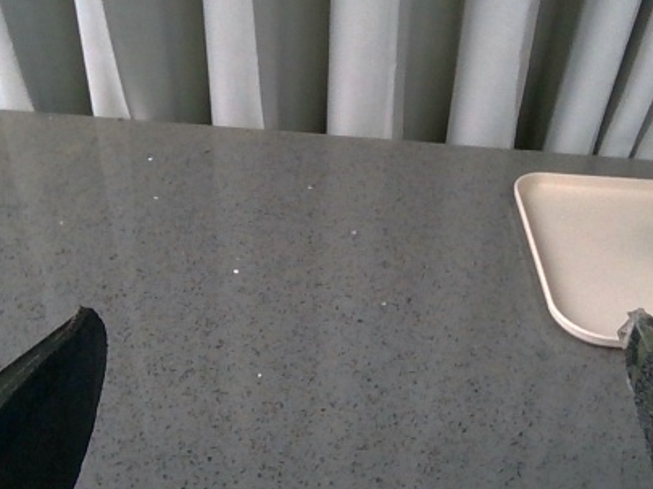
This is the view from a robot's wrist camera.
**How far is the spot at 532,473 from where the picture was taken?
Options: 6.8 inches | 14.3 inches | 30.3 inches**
14.3 inches

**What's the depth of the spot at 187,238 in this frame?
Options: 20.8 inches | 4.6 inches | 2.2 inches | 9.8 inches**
20.8 inches

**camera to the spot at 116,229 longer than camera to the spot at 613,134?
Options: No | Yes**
No

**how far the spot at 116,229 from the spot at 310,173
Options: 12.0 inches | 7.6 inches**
7.6 inches

